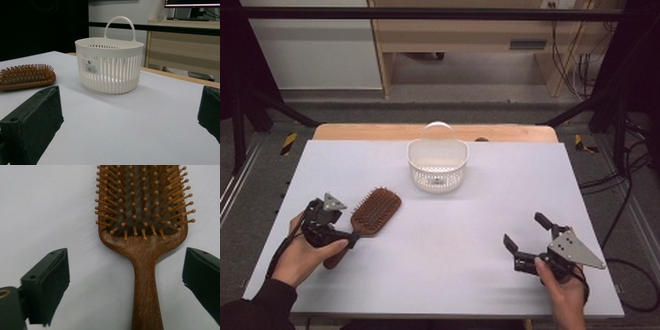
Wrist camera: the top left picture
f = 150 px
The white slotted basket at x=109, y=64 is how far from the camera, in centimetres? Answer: 29.9 cm
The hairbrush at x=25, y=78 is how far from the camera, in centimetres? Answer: 33.3 cm
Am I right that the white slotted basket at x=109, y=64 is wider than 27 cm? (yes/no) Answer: No
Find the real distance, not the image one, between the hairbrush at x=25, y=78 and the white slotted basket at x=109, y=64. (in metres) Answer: 0.191 m
